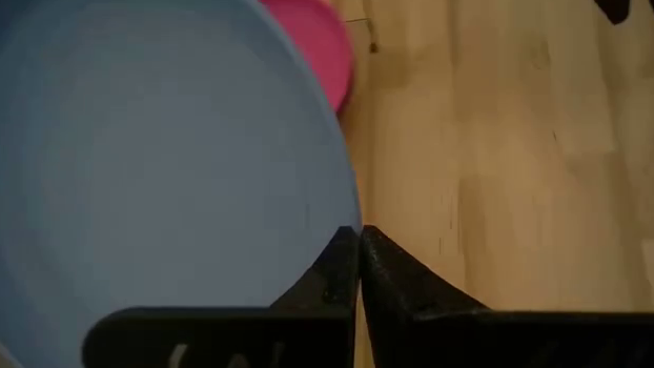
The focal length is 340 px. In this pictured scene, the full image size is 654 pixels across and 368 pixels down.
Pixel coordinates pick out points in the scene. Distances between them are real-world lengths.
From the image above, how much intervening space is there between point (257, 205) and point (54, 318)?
0.383 ft

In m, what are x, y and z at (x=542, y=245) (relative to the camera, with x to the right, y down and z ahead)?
(0.189, 0.054, 0.294)

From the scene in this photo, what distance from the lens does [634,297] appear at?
26.7 cm

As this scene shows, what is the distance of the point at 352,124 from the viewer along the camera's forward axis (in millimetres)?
374

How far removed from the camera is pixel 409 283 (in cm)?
6.8

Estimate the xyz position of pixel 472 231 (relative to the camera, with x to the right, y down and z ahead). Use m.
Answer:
(0.134, 0.044, 0.311)

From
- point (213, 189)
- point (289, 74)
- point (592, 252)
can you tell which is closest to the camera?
point (289, 74)

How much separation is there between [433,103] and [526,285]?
19.5cm

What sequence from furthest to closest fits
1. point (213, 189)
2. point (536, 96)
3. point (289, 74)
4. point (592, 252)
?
point (536, 96) → point (592, 252) → point (213, 189) → point (289, 74)

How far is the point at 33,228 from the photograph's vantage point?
15.9 cm

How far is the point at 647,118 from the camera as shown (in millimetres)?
303

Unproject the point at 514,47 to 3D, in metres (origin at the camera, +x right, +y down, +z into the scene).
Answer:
(0.198, -0.143, 0.354)

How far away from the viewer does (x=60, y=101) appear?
146mm

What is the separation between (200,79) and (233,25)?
2.5 centimetres

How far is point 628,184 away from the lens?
0.292 metres

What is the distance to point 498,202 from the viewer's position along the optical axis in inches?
12.33

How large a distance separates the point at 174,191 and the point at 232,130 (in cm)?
4.0

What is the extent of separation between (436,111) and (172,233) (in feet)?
0.954

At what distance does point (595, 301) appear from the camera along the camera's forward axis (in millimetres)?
272

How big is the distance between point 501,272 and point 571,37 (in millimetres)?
252

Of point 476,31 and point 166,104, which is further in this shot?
point 476,31

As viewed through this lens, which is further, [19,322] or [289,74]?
[19,322]
